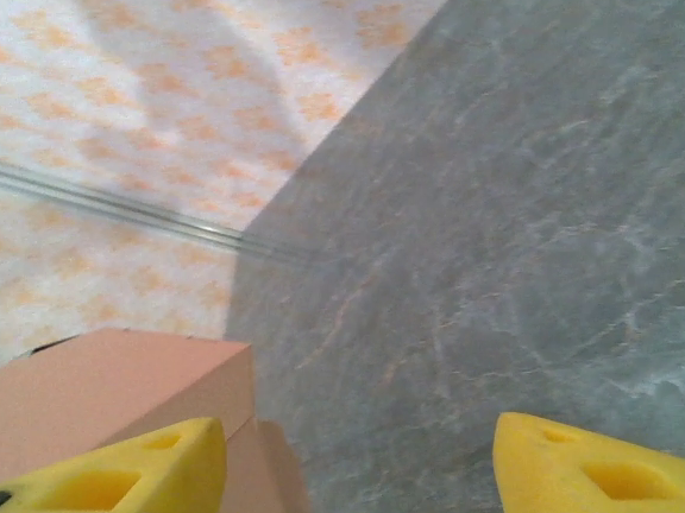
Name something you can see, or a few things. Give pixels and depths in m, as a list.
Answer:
- box (113, 384): 0.198 m

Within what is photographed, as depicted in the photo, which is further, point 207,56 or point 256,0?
point 207,56

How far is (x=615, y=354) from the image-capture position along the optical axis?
0.210 metres

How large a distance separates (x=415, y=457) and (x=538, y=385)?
0.371 feet

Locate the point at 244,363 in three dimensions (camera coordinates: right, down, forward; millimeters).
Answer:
(-50, 55, 239)

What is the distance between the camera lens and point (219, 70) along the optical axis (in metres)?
0.552

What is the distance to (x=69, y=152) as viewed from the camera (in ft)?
2.427

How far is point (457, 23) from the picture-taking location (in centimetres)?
41.2

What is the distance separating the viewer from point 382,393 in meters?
0.368

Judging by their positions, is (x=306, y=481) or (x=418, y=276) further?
(x=306, y=481)

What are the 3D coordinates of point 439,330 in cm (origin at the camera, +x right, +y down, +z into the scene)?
(6.8, 5.2, 32.6)

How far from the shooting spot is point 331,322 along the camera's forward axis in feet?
1.581

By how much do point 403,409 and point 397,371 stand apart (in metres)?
0.030

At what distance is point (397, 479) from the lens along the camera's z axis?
12.77 inches

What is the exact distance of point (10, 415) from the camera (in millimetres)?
173

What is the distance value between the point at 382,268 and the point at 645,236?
0.232 metres

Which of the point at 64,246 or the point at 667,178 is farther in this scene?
the point at 64,246

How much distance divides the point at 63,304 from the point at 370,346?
2.031 ft
